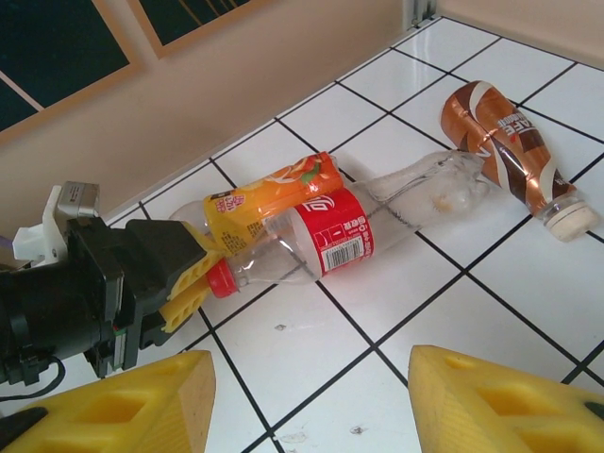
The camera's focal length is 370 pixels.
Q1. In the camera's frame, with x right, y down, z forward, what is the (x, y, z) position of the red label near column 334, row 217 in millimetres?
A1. [24, -10, 277]

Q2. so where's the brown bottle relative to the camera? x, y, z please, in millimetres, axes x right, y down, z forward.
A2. [162, -96, 331]

